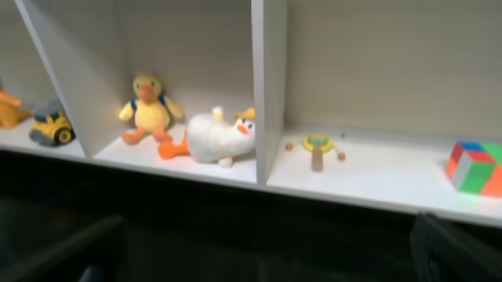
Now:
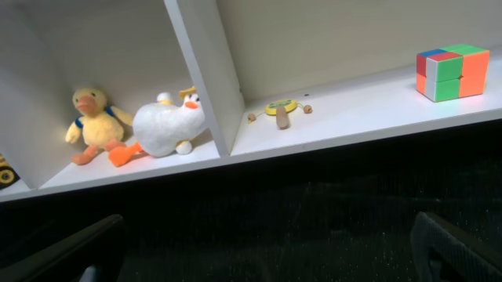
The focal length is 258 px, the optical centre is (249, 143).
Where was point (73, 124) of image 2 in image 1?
[128, 104]
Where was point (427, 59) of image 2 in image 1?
[464, 152]
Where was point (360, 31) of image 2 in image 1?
[411, 93]
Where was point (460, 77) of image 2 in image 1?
[488, 179]
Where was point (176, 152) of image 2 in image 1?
[217, 162]
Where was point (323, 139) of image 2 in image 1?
[350, 196]
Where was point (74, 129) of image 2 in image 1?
[129, 110]
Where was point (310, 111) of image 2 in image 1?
[343, 159]
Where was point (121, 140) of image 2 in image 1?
[166, 129]
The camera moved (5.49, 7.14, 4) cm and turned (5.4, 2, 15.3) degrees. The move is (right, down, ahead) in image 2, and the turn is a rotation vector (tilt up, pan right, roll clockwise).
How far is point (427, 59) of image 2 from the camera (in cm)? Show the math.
Match in image 1: (464, 152)
Lens distortion: small
With the camera's turn undone = (464, 152) rotated by (-5.4, -2, -15.3) degrees = (447, 121)
Shift in y = 121 - 59 = 62 px
Pixels from centre = 121 - 143 = -22 px
Depth = (focal length * move down - pixels from centre * move ahead) / shift = (258 * 7.14 - (-22) * 4) / 62 = (1842.12 - (-88)) / 62 = 1930.12 / 62 = 31.1 cm
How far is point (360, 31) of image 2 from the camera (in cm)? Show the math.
Match in image 1: (411, 93)
Lens distortion: small
With the camera's turn undone = (411, 93) rotated by (-5.4, -2, -15.3) degrees = (381, 80)
Shift in y = 80 - 31 = 49 px
Pixels from centre = 80 - 143 = -63 px
Depth = (focal length * move down - pixels from centre * move ahead) / shift = (258 * 7.14 - (-63) * 4) / 49 = (1842.12 - (-252)) / 49 = 2094.12 / 49 = 42.7 cm
